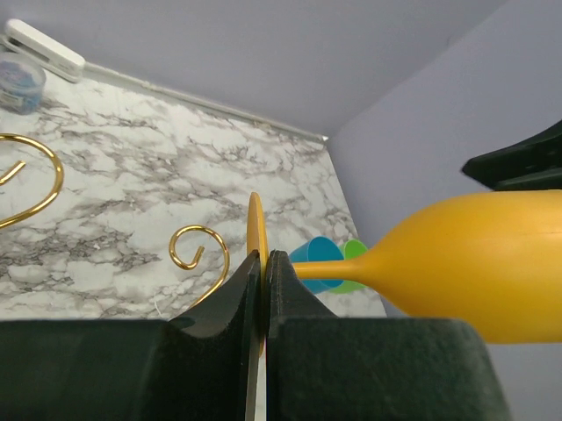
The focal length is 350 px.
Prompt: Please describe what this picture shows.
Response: The picture shows a close view past black gripper parts and yellow-orange pieces towards a white marbled surface holding curled metal items, blue and green cup-like objects and a clear container, with plain grey walls behind.

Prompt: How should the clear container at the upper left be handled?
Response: Grip it gently by its sides.

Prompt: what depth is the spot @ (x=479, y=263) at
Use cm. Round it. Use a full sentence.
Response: The distance between the lens and the spot @ (x=479, y=263) is 15cm.

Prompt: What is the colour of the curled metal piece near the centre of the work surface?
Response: The curled metal piece is gold.

